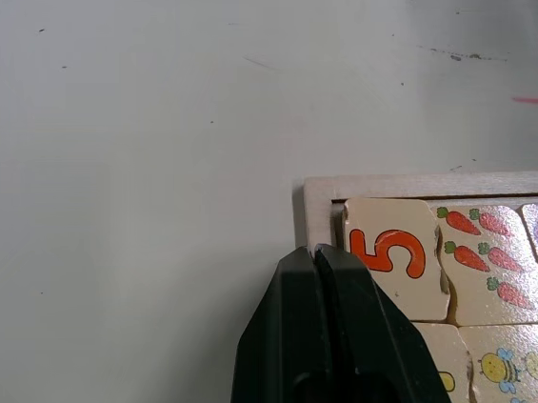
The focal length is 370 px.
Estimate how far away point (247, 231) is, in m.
0.11
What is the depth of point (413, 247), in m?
0.11
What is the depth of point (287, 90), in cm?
13.7
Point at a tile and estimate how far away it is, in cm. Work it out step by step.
Pixel: (487, 258)
Edge pixels: (442, 267), (535, 261)
Apparent size = √((535 − 442)² + (267 − 261)²) = 93 px
Actual size ≈ 2.8 cm
Distance from the camera = focal length × actual size ÷ apparent size = 370 × 2.8 ÷ 93 = 11.1 cm
